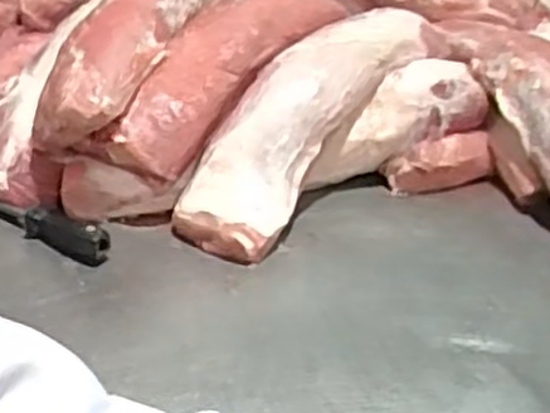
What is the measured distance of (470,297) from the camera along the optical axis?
2.877 ft

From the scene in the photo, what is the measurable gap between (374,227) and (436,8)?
432 mm

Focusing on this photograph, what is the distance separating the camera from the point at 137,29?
102.8cm

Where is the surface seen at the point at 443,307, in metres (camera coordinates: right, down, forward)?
(0.165, 0.099, 0.861)

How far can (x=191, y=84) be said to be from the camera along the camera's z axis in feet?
3.335

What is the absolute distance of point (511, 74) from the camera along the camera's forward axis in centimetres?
106.9

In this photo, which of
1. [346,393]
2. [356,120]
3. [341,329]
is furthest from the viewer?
[356,120]

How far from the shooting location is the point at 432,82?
1104 mm

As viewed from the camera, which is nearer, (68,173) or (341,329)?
(341,329)

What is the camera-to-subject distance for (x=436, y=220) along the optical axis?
1.022m

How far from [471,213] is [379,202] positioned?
108 mm

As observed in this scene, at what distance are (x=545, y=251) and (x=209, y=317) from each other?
380mm

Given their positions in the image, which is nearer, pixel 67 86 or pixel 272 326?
pixel 272 326

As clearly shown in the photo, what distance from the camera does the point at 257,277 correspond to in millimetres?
923

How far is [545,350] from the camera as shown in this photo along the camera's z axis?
0.799 m

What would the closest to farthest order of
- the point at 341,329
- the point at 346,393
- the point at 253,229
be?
the point at 346,393 → the point at 341,329 → the point at 253,229

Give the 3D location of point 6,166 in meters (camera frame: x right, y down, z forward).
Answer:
(-0.337, -0.049, 1.018)

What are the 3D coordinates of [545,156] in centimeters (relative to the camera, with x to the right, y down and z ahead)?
(30.1, -5.7, 98.7)

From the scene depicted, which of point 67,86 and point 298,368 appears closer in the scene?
point 298,368

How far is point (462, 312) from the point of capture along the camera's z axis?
0.852 metres

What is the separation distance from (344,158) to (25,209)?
0.402 m

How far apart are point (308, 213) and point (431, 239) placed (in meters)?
0.146

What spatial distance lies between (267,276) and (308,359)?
0.152m
